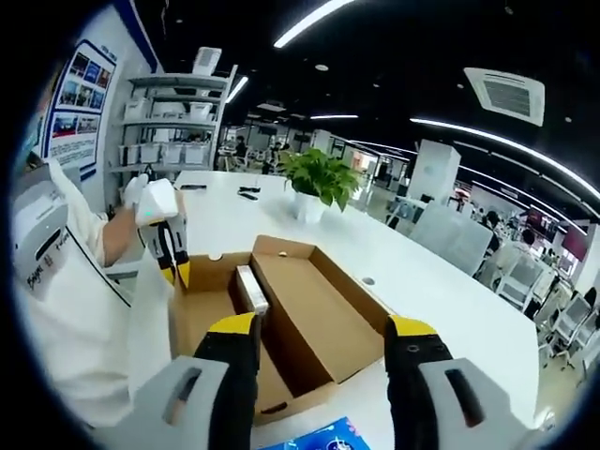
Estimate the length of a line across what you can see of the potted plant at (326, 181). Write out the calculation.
Actual size ≈ 26.9 cm
Endpoints: (296, 190), (356, 174)
Size in the image = √((356 − 296)² + (190 − 174)²) = 62 px
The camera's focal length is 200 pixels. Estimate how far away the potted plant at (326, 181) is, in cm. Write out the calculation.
Depth = focal length × actual size ÷ size in the image = 200 × 26.9 ÷ 62 = 86.8 cm
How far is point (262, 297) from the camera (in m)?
0.306
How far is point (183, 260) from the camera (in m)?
0.280
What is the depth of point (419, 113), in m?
3.099
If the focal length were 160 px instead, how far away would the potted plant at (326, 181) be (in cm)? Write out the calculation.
Depth = focal length × actual size ÷ size in the image = 160 × 26.9 ÷ 62 = 69.4 cm
